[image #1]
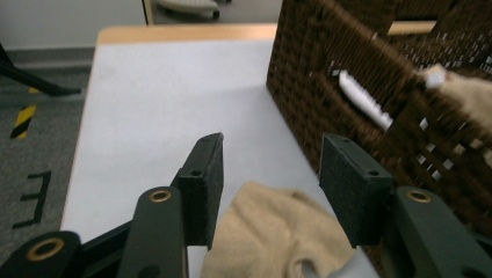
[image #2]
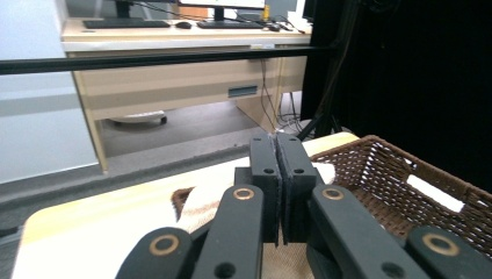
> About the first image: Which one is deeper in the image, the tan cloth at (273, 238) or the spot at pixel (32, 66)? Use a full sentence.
Between the spot at pixel (32, 66) and the tan cloth at (273, 238), the greater distance from the camera belongs to the spot at pixel (32, 66).
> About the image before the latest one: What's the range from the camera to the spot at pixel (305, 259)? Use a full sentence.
The spot at pixel (305, 259) is at a depth of 17.7 cm.
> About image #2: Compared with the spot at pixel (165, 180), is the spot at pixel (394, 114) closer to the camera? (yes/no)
no
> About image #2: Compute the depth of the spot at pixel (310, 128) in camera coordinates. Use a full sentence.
Judging by eye, the spot at pixel (310, 128) is 158.5 cm from the camera.
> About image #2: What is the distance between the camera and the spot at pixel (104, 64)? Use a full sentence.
Along the camera's viewing axis, the spot at pixel (104, 64) is 98.0 cm out.
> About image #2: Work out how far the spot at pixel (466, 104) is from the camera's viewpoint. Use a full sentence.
The spot at pixel (466, 104) lies at roughly 105.9 cm from the camera.
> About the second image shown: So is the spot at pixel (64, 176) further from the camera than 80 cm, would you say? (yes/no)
yes
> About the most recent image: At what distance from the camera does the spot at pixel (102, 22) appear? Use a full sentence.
The distance between the lens and the spot at pixel (102, 22) is 139.8 cm.
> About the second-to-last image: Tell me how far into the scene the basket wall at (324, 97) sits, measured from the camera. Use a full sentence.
From where the picture was taken, the basket wall at (324, 97) is about 20.6 cm away.
